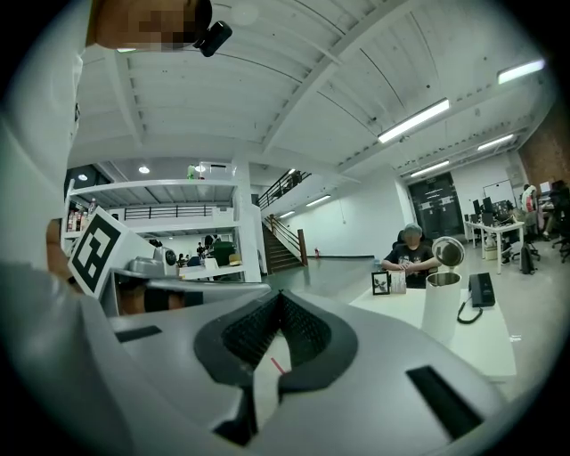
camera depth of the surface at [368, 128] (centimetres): 186
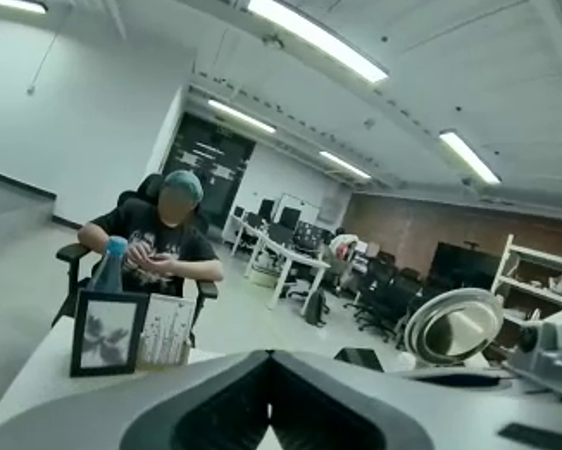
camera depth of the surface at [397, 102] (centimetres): 286
